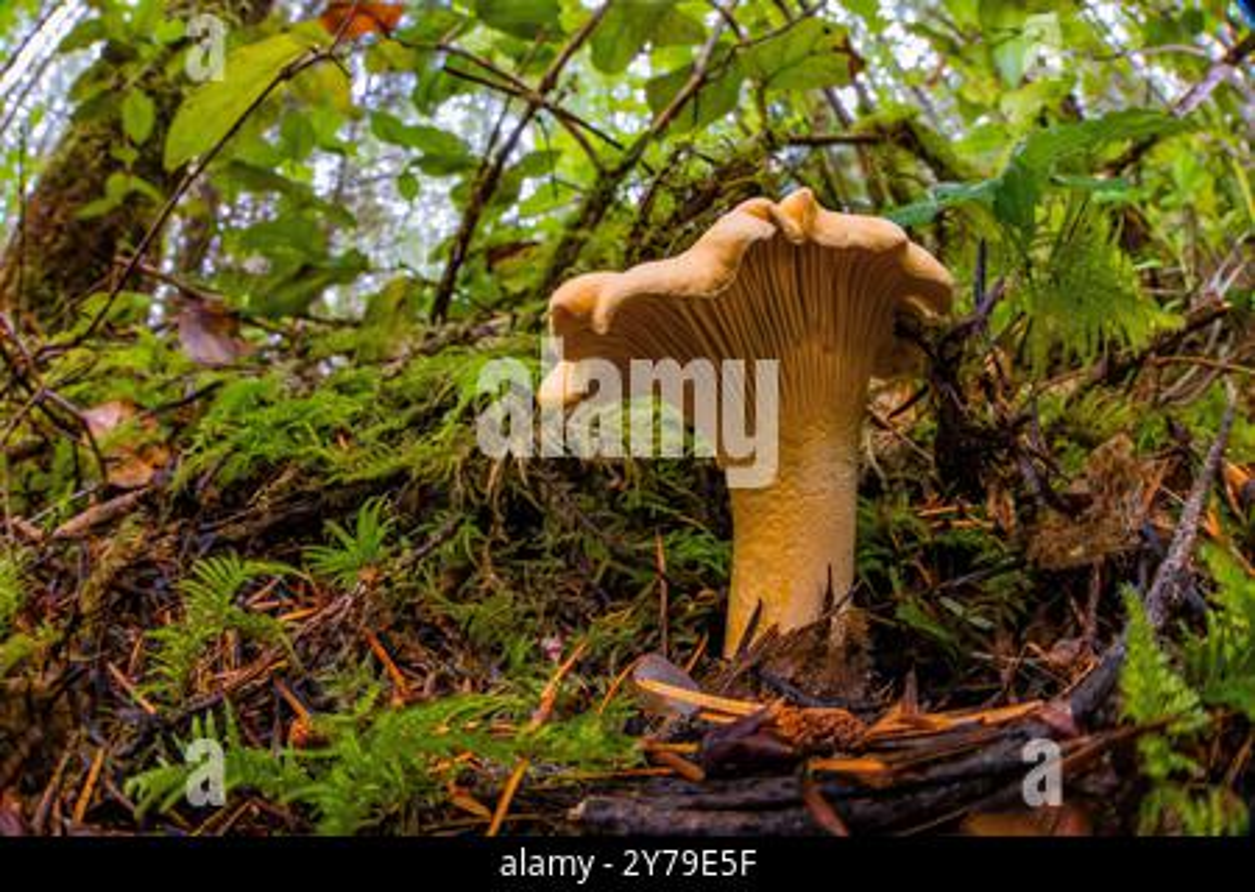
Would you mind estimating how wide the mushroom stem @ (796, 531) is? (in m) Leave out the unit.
0.031
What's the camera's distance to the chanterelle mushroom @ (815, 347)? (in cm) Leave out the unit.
29.5
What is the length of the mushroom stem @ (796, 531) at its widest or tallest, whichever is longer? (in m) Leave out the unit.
0.068
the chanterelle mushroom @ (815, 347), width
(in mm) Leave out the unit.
97
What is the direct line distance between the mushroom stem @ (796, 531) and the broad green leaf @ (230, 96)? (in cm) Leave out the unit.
22.1
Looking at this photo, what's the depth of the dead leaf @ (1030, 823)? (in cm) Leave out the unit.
19.9
